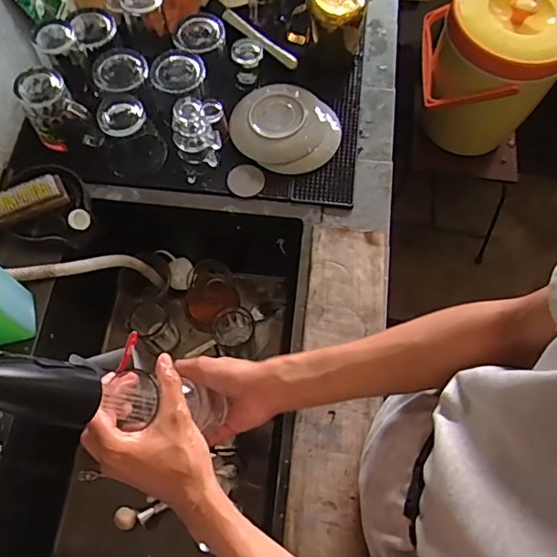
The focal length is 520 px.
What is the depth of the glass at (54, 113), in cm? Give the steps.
Edge pixels: (15, 79), (68, 148)
Physical span: about 12.8 cm
Span in pixels = sqrt((68 - 15)^2 + (148 - 79)^2) = 87 px
Distance = focal length * physical span / span in pixels = 520 * 12.8 / 87 = 76.5 cm
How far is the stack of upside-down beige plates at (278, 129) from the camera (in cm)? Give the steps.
Edge pixels: (228, 128), (341, 128)
Physical span: about 18.2 cm
Span in pixels = 341 - 228 = 113 px
Distance = focal length * physical span / span in pixels = 520 * 18.2 / 113 = 83.8 cm
